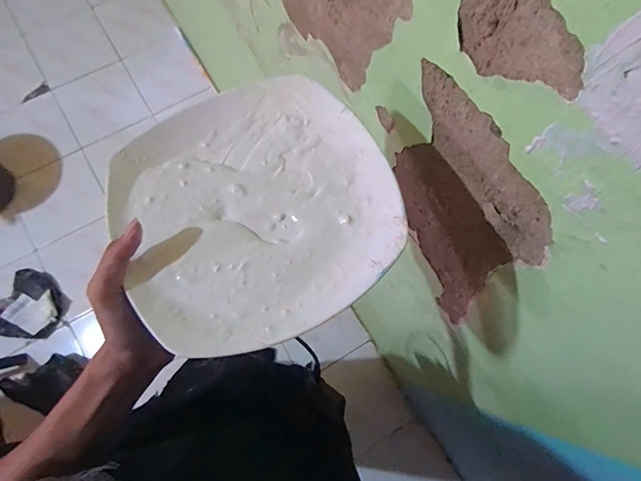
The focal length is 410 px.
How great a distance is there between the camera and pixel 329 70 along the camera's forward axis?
1.803ft

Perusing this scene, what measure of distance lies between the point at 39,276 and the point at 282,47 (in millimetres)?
1305

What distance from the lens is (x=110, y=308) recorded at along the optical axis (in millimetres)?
320

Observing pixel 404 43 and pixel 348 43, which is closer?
pixel 404 43

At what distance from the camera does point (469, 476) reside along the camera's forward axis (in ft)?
4.342

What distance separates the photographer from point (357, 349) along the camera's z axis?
1.443 meters

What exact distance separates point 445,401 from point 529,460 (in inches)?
11.61

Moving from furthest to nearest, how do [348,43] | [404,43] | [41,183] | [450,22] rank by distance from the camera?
[41,183]
[348,43]
[404,43]
[450,22]

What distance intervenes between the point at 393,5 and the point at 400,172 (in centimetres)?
20.0

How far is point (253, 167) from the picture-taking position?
37.2cm

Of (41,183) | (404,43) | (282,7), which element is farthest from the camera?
(41,183)

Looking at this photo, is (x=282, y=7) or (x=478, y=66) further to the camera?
(x=282, y=7)

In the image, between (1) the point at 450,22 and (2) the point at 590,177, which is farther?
(1) the point at 450,22

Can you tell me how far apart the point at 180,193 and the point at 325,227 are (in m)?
0.132

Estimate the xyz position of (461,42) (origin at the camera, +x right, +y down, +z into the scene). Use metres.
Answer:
(0.109, -0.153, 0.311)

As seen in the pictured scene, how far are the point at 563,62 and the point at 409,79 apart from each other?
0.568 ft

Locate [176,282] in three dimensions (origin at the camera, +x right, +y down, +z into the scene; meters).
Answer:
(-0.115, 0.034, 0.327)

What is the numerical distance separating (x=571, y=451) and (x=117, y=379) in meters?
0.498

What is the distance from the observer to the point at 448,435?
4.477 feet

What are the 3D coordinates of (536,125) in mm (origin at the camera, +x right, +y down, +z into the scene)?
(154, -82, 284)

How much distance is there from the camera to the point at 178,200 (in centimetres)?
35.8

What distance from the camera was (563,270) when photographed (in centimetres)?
33.6

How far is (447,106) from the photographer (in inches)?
14.99
